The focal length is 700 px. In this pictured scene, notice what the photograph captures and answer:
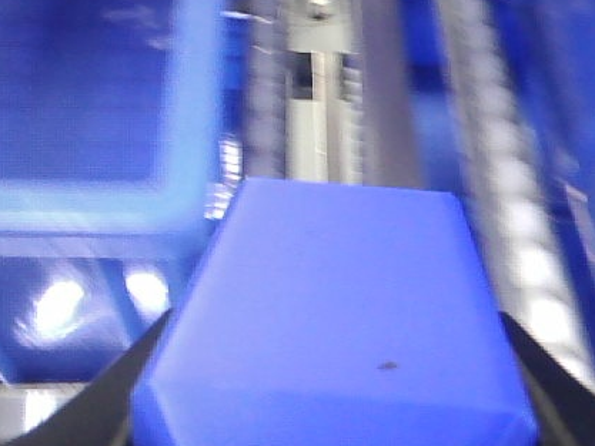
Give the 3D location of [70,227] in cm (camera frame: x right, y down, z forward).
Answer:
(-7.7, 0.1, 24.9)

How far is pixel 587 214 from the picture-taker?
0.437 metres

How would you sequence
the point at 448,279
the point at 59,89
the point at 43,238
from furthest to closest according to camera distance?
the point at 59,89, the point at 43,238, the point at 448,279

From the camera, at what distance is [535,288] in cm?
43.1

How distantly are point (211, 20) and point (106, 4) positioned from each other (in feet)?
0.967

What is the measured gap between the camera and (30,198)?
25.3 cm

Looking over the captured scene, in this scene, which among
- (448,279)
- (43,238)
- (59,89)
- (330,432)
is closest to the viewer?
(330,432)

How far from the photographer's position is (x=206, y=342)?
0.086 m

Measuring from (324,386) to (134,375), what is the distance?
0.087 feet

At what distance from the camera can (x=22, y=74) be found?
0.520 m

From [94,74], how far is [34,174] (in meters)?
0.099

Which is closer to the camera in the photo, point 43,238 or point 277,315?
point 277,315

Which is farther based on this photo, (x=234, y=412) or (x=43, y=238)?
(x=43, y=238)

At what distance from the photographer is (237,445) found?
73 millimetres

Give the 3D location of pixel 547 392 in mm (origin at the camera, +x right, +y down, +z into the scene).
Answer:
(30, 21, 86)

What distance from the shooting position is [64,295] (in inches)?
12.09

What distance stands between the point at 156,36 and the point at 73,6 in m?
0.076

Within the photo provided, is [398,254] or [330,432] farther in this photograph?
[398,254]

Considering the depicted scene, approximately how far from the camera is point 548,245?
451 mm

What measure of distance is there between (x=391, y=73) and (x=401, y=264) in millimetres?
431

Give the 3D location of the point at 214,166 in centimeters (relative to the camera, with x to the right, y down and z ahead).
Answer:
(-3.2, -2.2, 27.8)

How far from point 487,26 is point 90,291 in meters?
0.426

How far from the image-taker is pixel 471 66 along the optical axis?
56.7 centimetres
